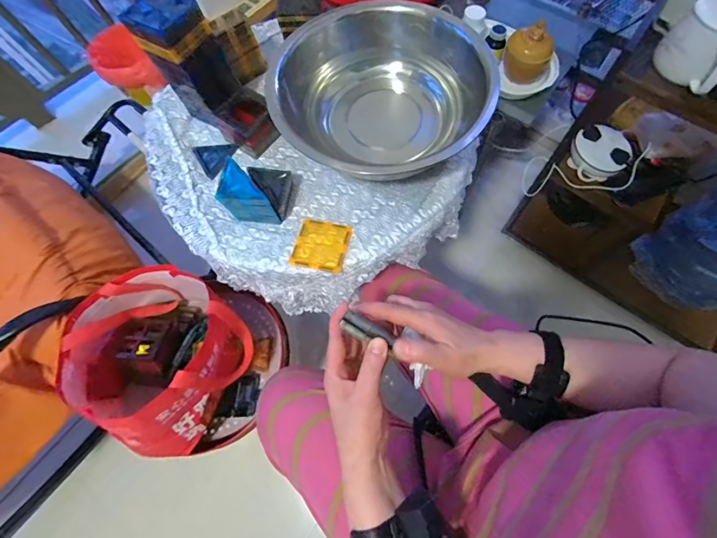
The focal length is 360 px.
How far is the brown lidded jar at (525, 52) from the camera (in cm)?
76.6
